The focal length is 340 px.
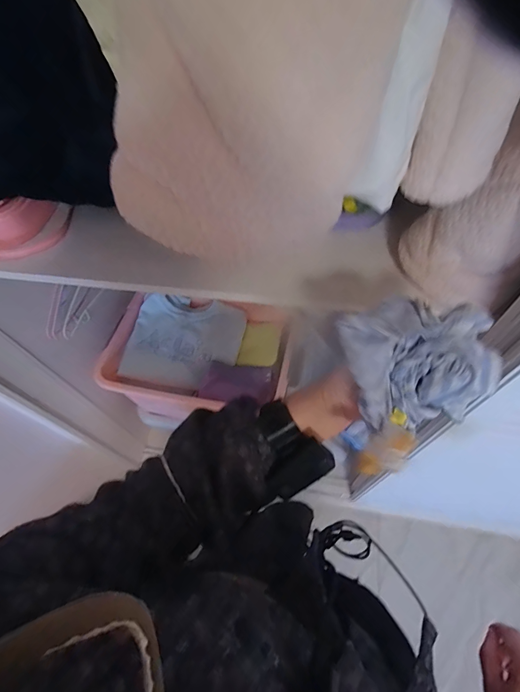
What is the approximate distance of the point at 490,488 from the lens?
112.7 cm

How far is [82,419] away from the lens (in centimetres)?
85.8

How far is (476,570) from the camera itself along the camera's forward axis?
115.6 centimetres

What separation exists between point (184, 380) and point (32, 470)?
409mm

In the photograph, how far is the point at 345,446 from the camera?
4.117 ft

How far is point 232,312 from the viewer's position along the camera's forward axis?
999 mm

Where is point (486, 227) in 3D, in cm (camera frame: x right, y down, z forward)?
(23.1, -12.1, 34.8)

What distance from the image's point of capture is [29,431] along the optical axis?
2.583 ft

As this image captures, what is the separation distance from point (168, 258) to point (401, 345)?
443mm

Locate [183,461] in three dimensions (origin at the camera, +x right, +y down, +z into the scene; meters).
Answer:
(-0.078, 0.118, 0.348)

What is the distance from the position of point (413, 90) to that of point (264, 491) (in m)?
0.35

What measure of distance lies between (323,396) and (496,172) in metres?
0.28

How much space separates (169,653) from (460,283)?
43.1 cm

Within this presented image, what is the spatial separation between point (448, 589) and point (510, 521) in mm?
309

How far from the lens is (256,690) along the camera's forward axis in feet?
0.62

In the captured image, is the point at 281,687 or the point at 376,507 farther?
the point at 376,507

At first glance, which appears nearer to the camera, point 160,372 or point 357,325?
point 357,325

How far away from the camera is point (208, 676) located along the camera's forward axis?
17.7 cm

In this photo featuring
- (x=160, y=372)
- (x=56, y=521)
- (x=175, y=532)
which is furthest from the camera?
(x=160, y=372)

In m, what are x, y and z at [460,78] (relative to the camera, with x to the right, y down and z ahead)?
(0.125, -0.168, 0.213)

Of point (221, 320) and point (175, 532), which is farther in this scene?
point (221, 320)

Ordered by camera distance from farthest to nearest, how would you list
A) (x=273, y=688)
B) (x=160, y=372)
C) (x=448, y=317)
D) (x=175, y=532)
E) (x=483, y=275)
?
(x=160, y=372) → (x=483, y=275) → (x=175, y=532) → (x=448, y=317) → (x=273, y=688)

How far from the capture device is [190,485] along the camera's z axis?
33.5 centimetres
